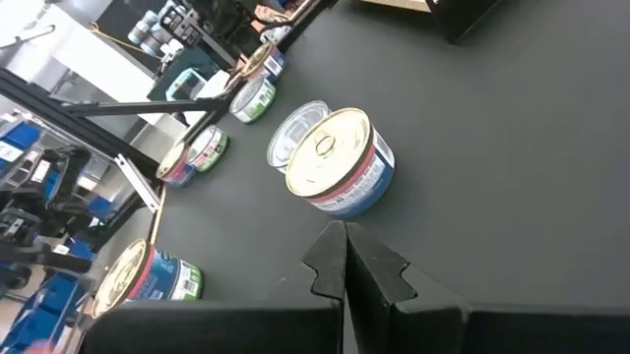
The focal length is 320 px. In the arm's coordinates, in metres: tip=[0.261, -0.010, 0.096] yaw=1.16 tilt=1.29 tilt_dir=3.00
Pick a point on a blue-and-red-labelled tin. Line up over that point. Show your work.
Blue-and-red-labelled tin: pixel (340, 170)
Spot straight below the gripper: (477, 322)
Offset right in the image: about -0.041 m
Offset up in the image: about 0.107 m
Image right, in the arm's axes = (cos(yaw), sin(yaw)) = (cos(1.16), sin(1.16)) = (0.399, 0.917)
Image up, in the arm's axes = (-sin(yaw), cos(yaw)) = (-0.917, 0.399)
Move = offset right * image right + offset up * image up = -0.041 * (0.399, 0.917) + 0.107 * (-0.917, 0.399) = (-0.114, 0.005) m
Target = tip + move = (0.261, -0.010) + (-0.114, 0.005) = (0.147, -0.005) m
Length of the move = sqrt((-0.114)^2 + 0.005^2) = 0.114 m
Already lined up (within 0.02 m)? 0.114 >= 0.02, so no
